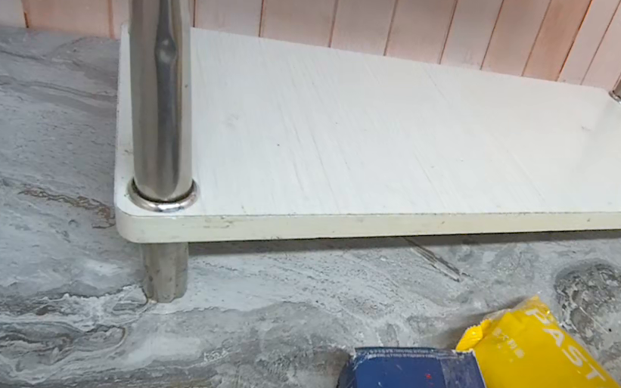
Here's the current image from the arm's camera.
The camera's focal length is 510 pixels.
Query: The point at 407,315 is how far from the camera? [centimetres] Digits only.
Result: 31.7
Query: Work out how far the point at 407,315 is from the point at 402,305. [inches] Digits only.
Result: 0.3
